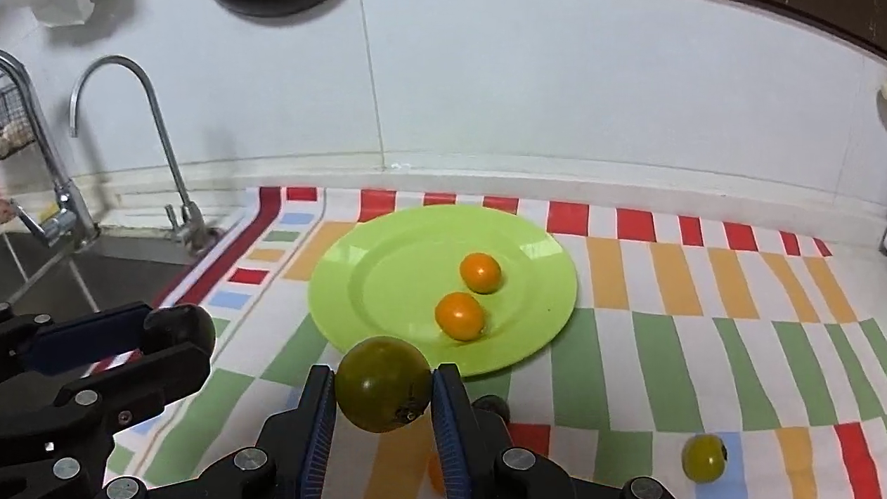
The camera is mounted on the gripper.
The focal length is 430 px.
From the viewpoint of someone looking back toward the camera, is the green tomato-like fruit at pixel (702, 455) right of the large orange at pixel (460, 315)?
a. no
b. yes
a
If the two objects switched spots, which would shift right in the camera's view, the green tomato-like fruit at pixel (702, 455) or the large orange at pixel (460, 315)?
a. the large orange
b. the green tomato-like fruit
a
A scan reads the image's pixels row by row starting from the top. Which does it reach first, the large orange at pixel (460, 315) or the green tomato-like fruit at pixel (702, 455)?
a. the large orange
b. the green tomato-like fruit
a
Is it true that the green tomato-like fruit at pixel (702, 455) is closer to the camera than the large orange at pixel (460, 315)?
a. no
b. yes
b
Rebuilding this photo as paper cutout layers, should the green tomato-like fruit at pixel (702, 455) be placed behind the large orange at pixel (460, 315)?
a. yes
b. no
b
